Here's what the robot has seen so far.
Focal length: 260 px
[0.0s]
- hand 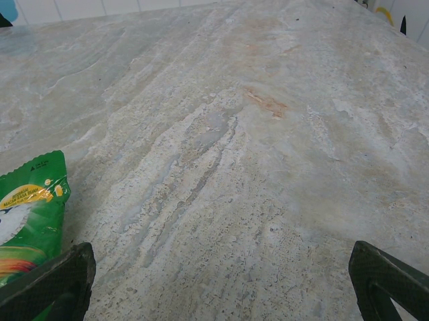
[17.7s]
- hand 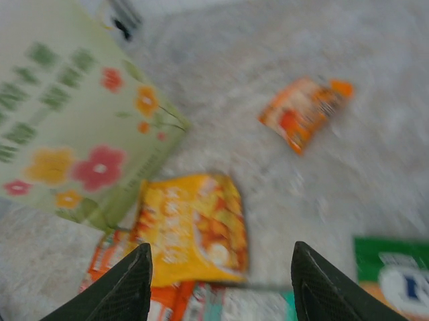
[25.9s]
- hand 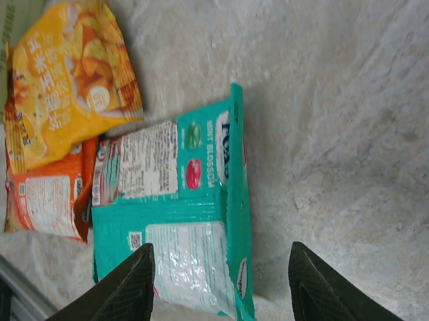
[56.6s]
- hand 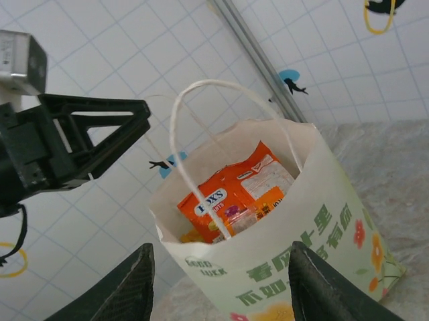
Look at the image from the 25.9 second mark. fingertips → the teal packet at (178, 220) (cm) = 6.8
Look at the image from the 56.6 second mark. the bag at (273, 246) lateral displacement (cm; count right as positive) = 4.0
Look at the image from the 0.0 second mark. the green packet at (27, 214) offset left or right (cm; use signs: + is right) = -10.0
